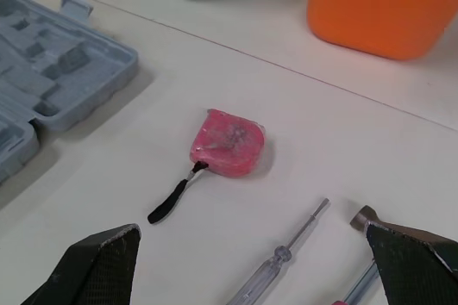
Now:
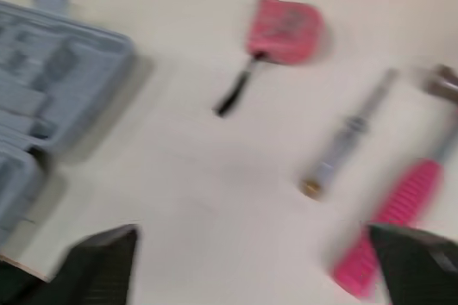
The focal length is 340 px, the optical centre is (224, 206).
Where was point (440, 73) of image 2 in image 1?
[366, 214]
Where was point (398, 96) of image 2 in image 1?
[327, 229]
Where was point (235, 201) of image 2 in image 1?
out of view
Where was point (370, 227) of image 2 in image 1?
on the gripper
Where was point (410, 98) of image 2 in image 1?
[338, 233]
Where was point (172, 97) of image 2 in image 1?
[104, 193]
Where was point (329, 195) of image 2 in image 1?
out of view
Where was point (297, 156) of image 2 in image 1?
[220, 280]
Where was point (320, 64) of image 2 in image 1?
[259, 181]
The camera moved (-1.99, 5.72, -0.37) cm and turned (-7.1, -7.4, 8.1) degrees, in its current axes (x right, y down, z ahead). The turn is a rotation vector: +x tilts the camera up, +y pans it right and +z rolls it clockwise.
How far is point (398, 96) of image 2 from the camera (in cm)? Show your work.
Match in image 1: (327, 229)
Lens distortion: small
With the camera's turn undone = (327, 229) rotated by (7.1, 7.4, -8.1) degrees = (377, 168)
Parallax in y = 168 - 96 = 72 px
Pixels from centre = 168 - 206 = -38 px
Depth = (focal length · move down - pixels from centre · move ahead) / parallax = (340 · 5.72 - (-38) · (-0.37)) / 72 = (1944.8 - 14.06) / 72 = 1930.74 / 72 = 26.8 cm
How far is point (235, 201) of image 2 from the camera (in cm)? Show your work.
Match in image 1: out of view, so can't triangulate
Depth ≈ 23.9 cm
